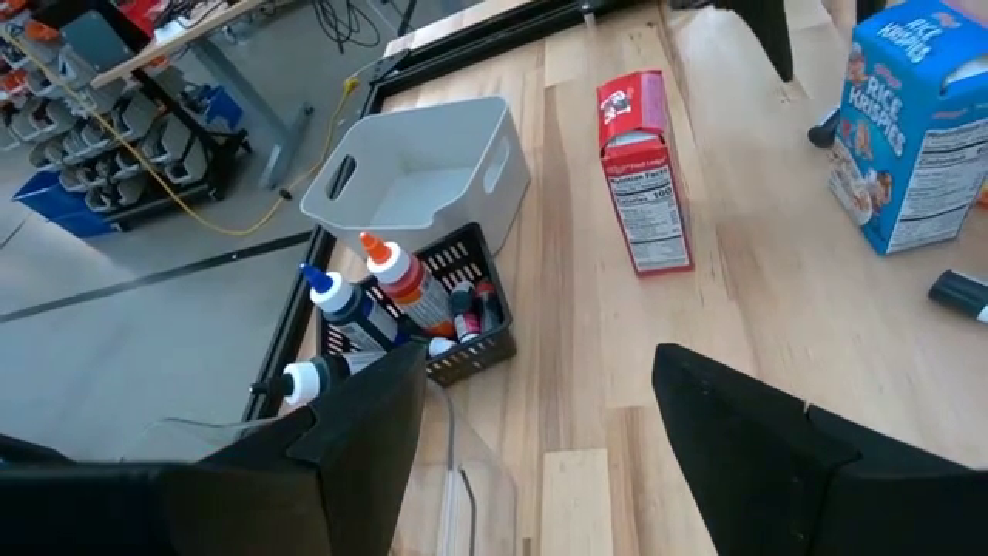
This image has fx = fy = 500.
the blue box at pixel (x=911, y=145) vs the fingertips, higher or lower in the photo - higher
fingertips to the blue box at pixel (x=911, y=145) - 26.2 cm
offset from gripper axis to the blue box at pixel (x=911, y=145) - 20.0 cm right / 3.5 cm up
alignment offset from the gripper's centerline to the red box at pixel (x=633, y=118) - 6.6 cm right / 4.6 cm up
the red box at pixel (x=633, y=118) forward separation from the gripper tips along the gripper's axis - 20.3 cm
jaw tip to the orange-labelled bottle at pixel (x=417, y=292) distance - 26.7 cm
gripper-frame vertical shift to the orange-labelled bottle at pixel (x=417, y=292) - 7.7 cm down
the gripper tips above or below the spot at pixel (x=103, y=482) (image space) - above
